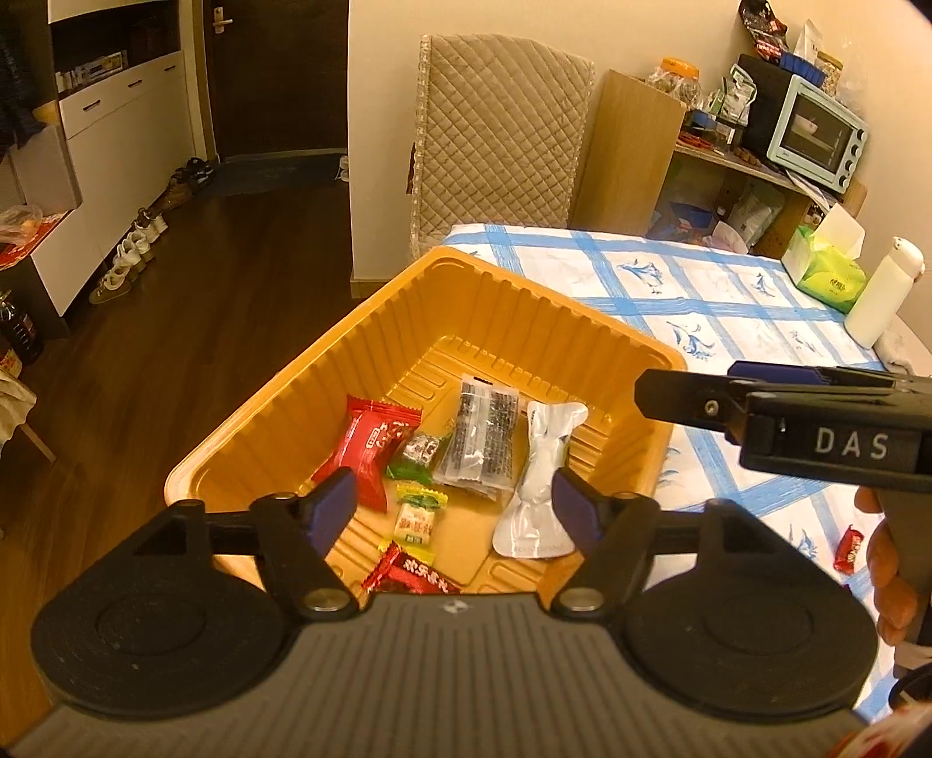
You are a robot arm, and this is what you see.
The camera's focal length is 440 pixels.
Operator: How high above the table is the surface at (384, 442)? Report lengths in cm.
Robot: 3.1
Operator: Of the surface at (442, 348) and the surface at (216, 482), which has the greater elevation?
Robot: surface at (216, 482)
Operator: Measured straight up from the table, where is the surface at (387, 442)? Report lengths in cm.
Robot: 3.0
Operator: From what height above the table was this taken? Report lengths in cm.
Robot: 25.3
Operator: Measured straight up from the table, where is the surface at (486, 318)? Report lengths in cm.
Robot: 3.0
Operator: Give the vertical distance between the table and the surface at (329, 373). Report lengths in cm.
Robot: 5.1
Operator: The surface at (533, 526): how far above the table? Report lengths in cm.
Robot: 1.6
